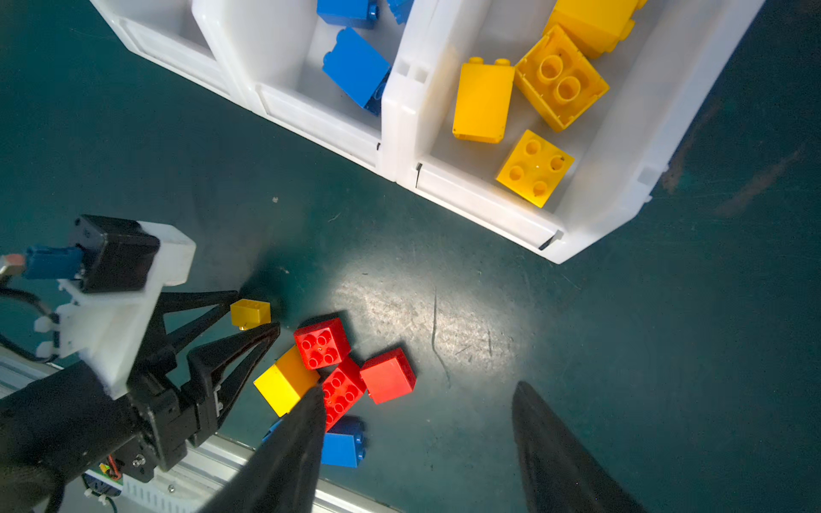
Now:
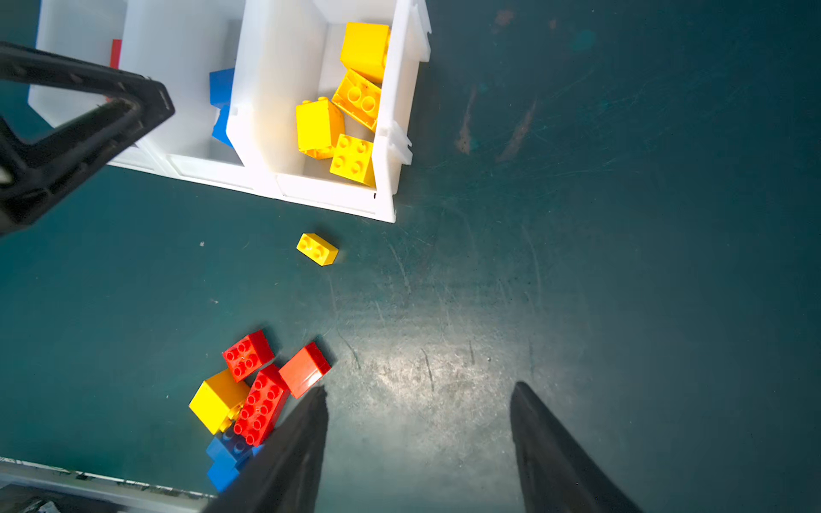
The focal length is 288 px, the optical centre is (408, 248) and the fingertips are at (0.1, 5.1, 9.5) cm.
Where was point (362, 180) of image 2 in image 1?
[542, 205]
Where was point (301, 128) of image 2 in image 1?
[463, 101]
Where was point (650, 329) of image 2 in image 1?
out of view
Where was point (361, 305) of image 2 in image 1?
[469, 325]
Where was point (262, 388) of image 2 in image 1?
[339, 386]
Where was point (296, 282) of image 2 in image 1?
[392, 279]
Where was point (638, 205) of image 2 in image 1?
out of view
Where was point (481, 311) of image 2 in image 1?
[616, 372]
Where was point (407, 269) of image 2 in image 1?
[539, 305]
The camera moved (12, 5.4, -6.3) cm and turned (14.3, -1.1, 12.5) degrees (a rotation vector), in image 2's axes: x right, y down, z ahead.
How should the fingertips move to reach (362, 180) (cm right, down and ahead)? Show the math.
Same point in image 1: (542, 205)
Lens distortion: small
Corrected for the turn = (542, 205) rotated by (-14.3, 1.1, -12.5) degrees = (542, 248)
Disparity in x = 542 - 362 = 180 px
Pixels from centre = 542 - 408 = 134 px
Depth = (focal length × move right - pixels from centre × move ahead) / disparity = (288 × 12 - 134 × (-6.3)) / 180 = (3456 - (-844.2)) / 180 = 4300.2 / 180 = 23.9 cm
Right of the camera ≈ -3.8 cm
Down from the camera ≈ -5.2 cm
From the fingertips = (right, down, depth) - fingertips = (-3.8, -5.2, 23.9) - (0.1, 5.1, 9.5) = (-3.9, -10.3, 14.4) cm
Between the fingers? no
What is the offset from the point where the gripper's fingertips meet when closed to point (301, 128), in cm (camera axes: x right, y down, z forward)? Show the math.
Same point in image 1: (463, 101)
Lens distortion: small
Corrected for the turn = (463, 101) rotated by (-14.3, 1.1, -12.5) degrees = (441, 174)
Disparity in x = 441 - 301 = 140 px
Pixels from centre = 441 - 408 = 33 px
Depth = (focal length × move right - pixels from centre × move ahead) / disparity = (288 × 12 - 33 × (-6.3)) / 140 = (3456 - (-207.9)) / 140 = 3663.9 / 140 = 26.2 cm
Right of the camera ≈ -9.8 cm
Down from the camera ≈ -10.1 cm
From the fingertips = (right, down, depth) - fingertips = (-9.8, -10.1, 26.2) - (0.1, 5.1, 9.5) = (-9.9, -15.2, 16.7) cm
Between the fingers? no
